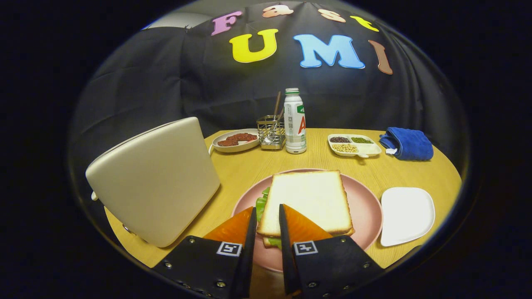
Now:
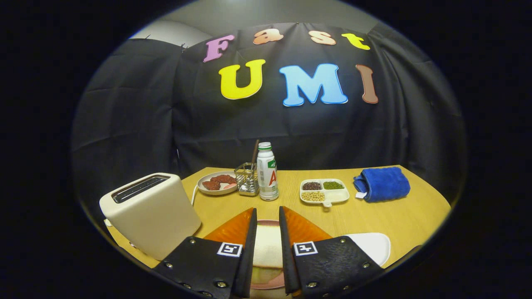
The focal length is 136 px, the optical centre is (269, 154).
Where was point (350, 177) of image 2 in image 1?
[375, 135]
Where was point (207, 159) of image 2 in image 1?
[220, 122]
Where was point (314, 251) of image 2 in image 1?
on the gripper
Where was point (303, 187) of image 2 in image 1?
[332, 140]
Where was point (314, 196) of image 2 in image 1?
[346, 148]
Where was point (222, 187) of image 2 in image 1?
[240, 144]
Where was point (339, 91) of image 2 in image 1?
[355, 58]
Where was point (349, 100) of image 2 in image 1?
[366, 67]
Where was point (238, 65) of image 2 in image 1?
[250, 34]
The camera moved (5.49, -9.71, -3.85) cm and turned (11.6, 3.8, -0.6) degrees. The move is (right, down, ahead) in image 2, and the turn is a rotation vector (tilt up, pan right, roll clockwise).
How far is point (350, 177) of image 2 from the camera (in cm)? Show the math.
Match in image 1: (375, 135)
Lens distortion: too large to triangulate
Depth by eye ≈ 50.5 cm
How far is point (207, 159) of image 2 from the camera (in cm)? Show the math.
Match in image 1: (220, 122)
Lens distortion: too large to triangulate
Depth by eye ≈ 89.0 cm
